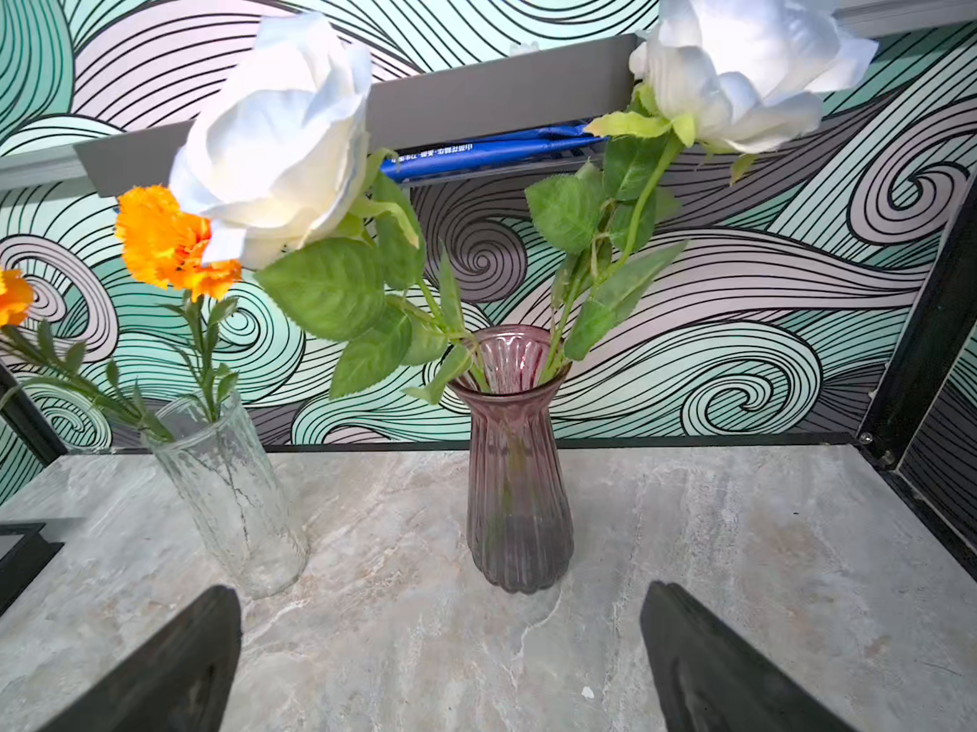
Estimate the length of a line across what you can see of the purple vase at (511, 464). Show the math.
Actual span: about 22.2 cm
Edge pixels: (508, 325), (514, 591)
Span in pixels = sqrt((514 - 508)^2 + (591 - 325)^2) = 266 px
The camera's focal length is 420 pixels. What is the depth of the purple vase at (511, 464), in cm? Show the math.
Depth = focal length * actual span / span in pixels = 420 * 22.2 / 266 = 35.1 cm
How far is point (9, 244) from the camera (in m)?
0.554
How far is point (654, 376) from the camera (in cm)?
51.1
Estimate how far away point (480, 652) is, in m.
0.354
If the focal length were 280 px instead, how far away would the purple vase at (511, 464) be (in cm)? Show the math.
Depth = focal length * actual span / span in pixels = 280 * 22.2 / 266 = 23.4 cm
